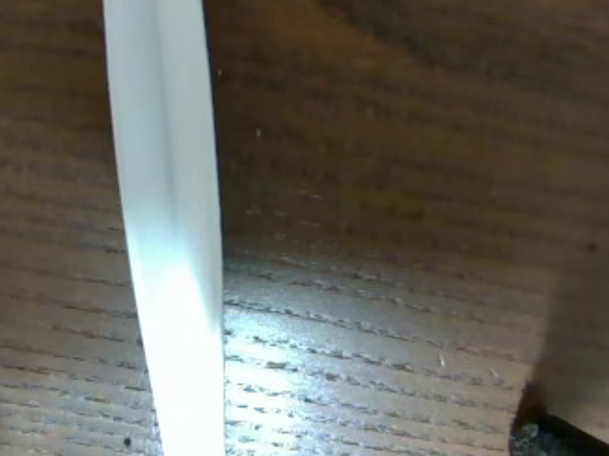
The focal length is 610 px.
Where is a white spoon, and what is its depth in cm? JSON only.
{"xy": [157, 66], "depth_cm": 6.7}
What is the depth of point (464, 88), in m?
0.071
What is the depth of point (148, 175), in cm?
7.2
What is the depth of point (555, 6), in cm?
6.7
